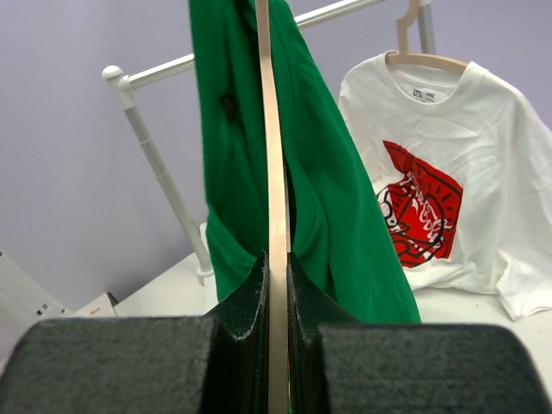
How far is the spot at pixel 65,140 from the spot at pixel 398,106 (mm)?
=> 636
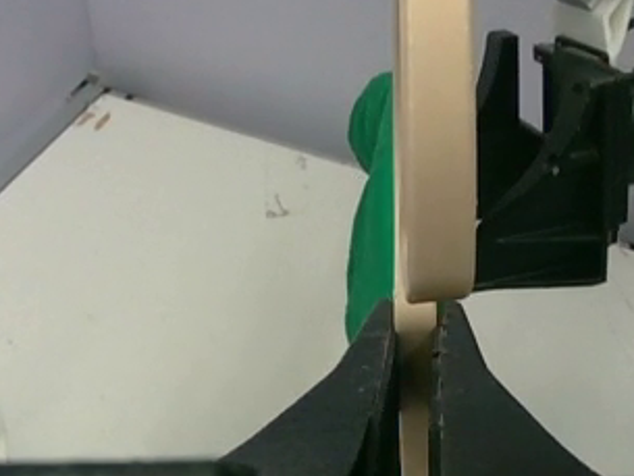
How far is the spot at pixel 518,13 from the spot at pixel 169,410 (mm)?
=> 479
